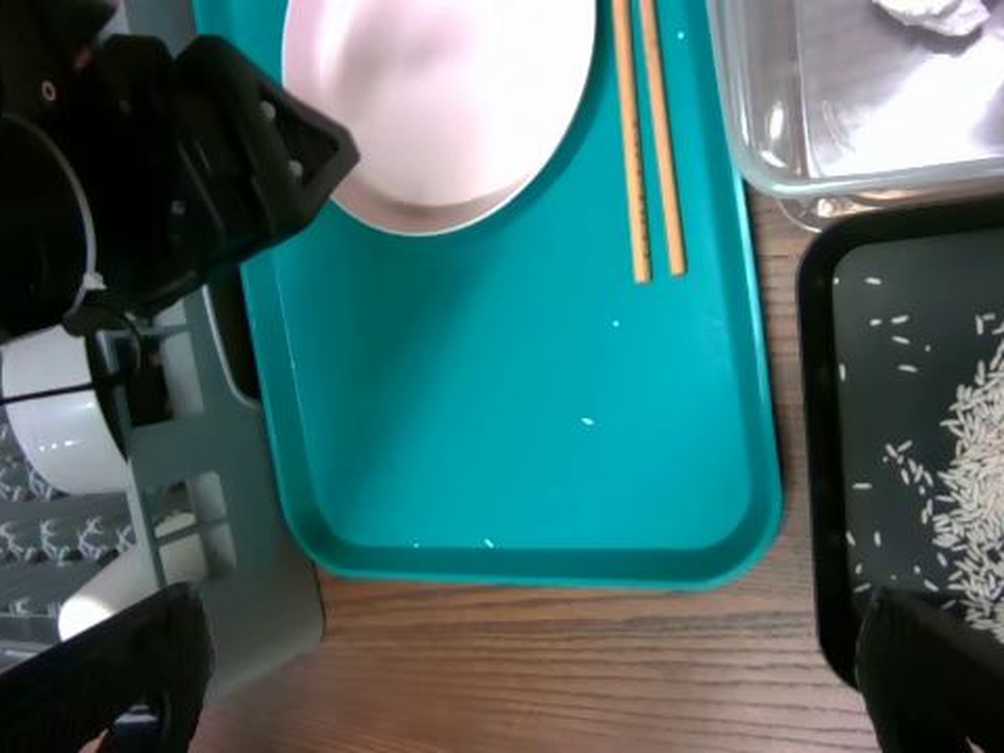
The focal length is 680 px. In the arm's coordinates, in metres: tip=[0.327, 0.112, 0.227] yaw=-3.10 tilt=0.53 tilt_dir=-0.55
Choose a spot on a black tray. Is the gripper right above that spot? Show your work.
Black tray: pixel (948, 279)
Where the gripper would land: (756, 390)
Error right in the image ≈ 0.068 m
Error up in the image ≈ 0.048 m
Image right, in the arm's axes = (cos(yaw), sin(yaw)) = (cos(-3.10), sin(-3.10)) = (-0.999, -0.042)
Image up, in the arm's axes = (-sin(yaw), cos(yaw)) = (0.042, -0.999)
Move = error right * image right + error up * image up = 0.068 * (-0.999, -0.042) + 0.048 * (0.042, -0.999) = (-0.066, -0.051) m
Target = tip + move = (0.327, 0.112) + (-0.066, -0.051) = (0.261, 0.061) m
Distance to move = sqrt((-0.066)^2 + (-0.051)^2) = 0.083 m
Lined up (within 0.02 m)? 0.083 >= 0.02, so no
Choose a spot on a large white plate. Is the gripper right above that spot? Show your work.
Large white plate: pixel (446, 76)
Where the gripper would land: (756, 390)
Error right in the image ≈ -0.164 m
Error up in the image ≈ 0.151 m
Image right, in the arm's axes = (cos(yaw), sin(yaw)) = (cos(-3.10), sin(-3.10)) = (-0.999, -0.042)
Image up, in the arm's axes = (-sin(yaw), cos(yaw)) = (0.042, -0.999)
Move = error right * image right + error up * image up = -0.164 * (-0.999, -0.042) + 0.151 * (0.042, -0.999) = (0.170, -0.144) m
Target = tip + move = (0.327, 0.112) + (0.170, -0.144) = (0.497, -0.032) m
Distance to move = sqrt(0.170^2 + (-0.144)^2) = 0.223 m
Lined up (within 0.02 m)? 0.223 >= 0.02, so no
